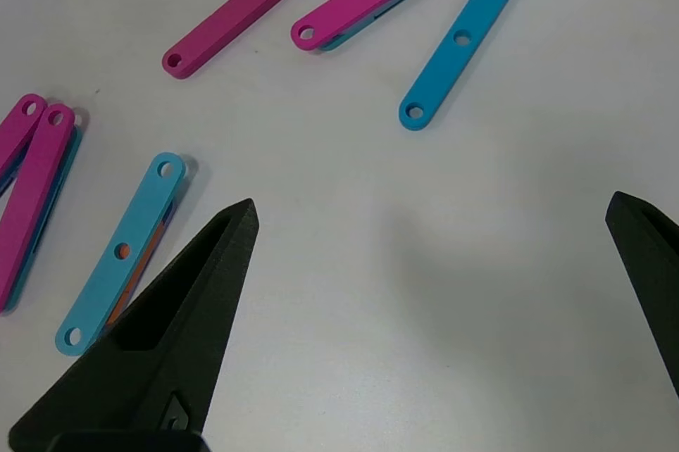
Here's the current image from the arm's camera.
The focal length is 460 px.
1. What distance separates the blue strip at pixel <151, 205> from the pink strip at pixel <38, 172>?
Estimated: 76 mm.
2. Looking at this picture, how long is the blue strip at pixel <151, 205>?
About 117 mm.
3. How far is the blue strip at pixel <151, 205> from me, looking through this camera?
Its depth is about 250 mm.
